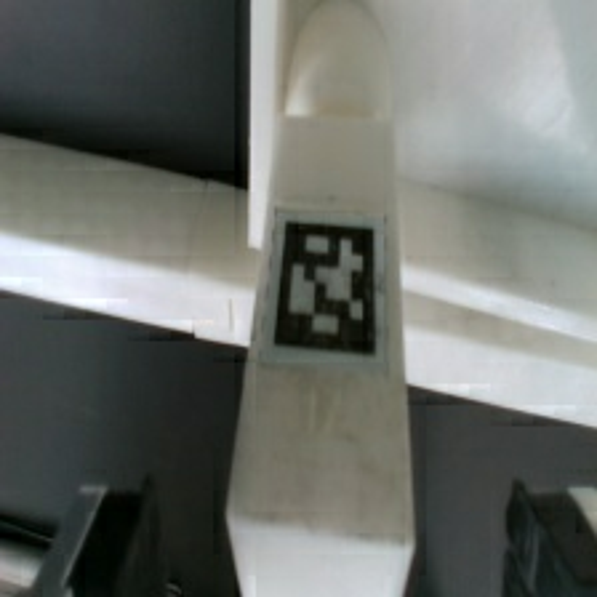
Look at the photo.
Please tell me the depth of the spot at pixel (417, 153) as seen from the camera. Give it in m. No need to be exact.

0.15

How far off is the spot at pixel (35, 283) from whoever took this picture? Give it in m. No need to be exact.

0.17

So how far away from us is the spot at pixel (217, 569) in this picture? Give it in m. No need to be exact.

0.37

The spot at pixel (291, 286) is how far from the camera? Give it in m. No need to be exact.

0.09

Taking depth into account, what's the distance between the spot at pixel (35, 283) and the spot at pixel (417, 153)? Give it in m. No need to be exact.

0.15

